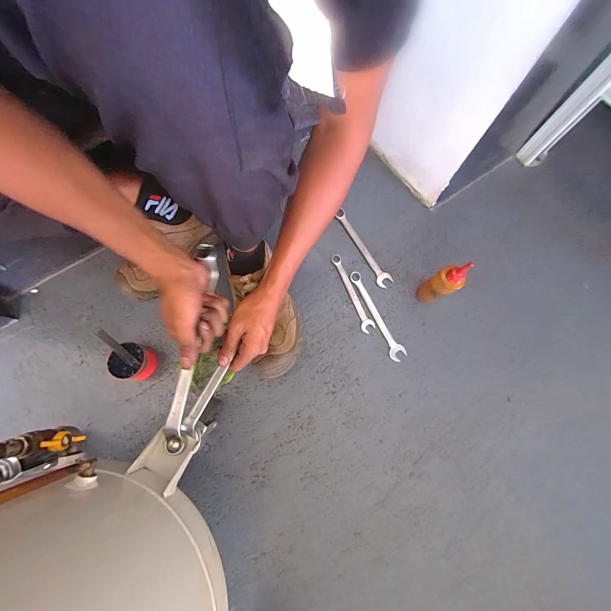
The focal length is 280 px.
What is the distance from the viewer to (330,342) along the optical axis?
546 mm

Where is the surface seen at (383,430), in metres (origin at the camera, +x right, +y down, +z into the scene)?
(0.142, 0.227, 0.502)

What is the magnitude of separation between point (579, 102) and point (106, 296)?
982mm

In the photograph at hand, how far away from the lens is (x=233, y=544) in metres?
0.45

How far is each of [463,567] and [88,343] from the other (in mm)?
775

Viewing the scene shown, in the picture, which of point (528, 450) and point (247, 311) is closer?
point (247, 311)

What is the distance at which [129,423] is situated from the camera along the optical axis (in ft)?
1.63

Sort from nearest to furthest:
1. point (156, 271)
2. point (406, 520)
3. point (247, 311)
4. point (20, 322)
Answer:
point (156, 271)
point (247, 311)
point (406, 520)
point (20, 322)

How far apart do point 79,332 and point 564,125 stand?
3.422 feet

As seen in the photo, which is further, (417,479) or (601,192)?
(601,192)

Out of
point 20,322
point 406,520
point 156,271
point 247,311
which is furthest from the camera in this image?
point 20,322

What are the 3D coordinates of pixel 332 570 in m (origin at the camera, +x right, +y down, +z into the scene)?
(0.044, 0.428, 0.446)

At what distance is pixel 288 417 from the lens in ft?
1.65

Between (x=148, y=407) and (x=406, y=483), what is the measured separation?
0.48 metres

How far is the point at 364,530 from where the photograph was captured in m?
0.46

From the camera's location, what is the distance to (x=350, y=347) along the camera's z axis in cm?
54.2

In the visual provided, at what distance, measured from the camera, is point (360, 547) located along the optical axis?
45.6 centimetres

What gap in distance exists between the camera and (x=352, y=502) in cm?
47.3

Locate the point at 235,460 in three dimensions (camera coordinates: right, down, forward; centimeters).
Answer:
(-12.3, 27.2, 48.5)

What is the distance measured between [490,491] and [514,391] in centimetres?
18.4

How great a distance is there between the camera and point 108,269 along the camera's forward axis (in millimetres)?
587

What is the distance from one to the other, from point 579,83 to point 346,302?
22.54 inches

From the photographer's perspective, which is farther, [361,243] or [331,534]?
[361,243]
